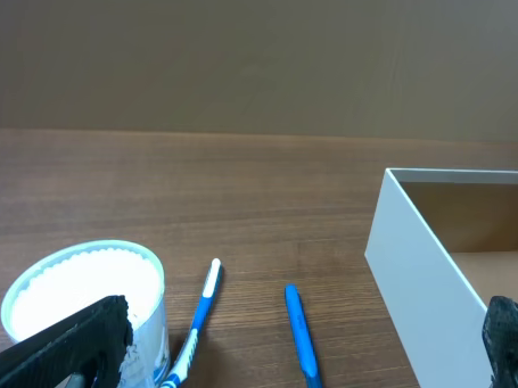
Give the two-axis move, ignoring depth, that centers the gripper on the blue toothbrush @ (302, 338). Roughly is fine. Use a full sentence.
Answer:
In the wrist camera view, aligning the jaws with the blue toothbrush @ (302, 338) takes a move of 0 cm left and 15 cm down.
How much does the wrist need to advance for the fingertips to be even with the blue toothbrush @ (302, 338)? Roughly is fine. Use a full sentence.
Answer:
The axial distance from the jaws to the blue toothbrush @ (302, 338) is 12 cm.
